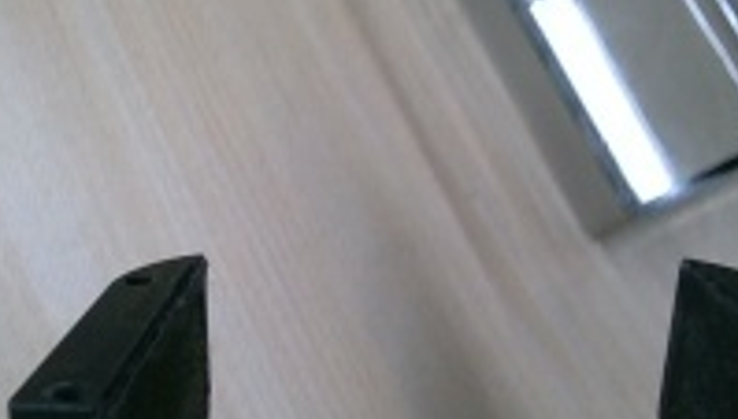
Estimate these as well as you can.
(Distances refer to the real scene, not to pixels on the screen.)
For the log: distance between point (38, 402) and point (483, 150)?
Answer: About 12.3cm.
Checking: how far is point (717, 50) from my camera right now?
Answer: Depth: 17.5cm.
Would point (483, 150) be farther from the viewpoint than point (38, 402)?
Answer: yep
Find the distance between point (610, 120) and the camera.
Answer: Approximately 17.3cm.
